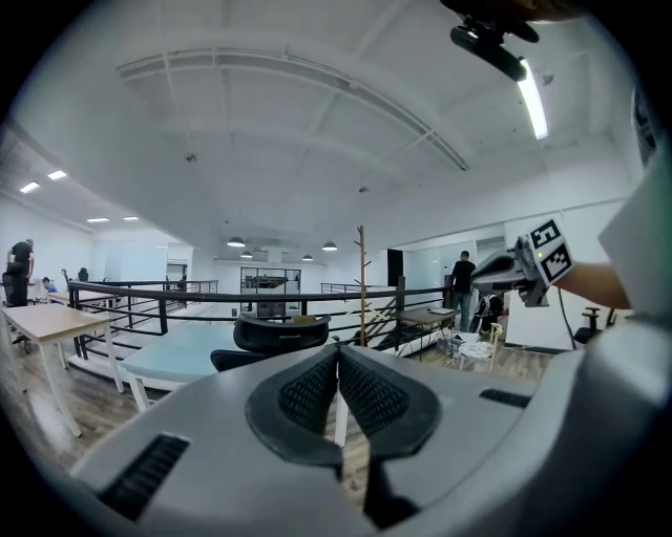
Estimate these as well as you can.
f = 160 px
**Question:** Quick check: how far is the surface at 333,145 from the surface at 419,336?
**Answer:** approximately 4.10 meters

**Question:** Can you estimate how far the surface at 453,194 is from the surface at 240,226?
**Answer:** approximately 6.55 meters

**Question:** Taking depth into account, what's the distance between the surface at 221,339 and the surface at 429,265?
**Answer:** approximately 5.99 meters

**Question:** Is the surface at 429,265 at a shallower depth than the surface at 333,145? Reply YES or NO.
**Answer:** NO

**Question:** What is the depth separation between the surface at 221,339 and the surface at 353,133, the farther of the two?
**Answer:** approximately 1.36 meters

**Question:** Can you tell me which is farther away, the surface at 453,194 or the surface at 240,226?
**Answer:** the surface at 240,226

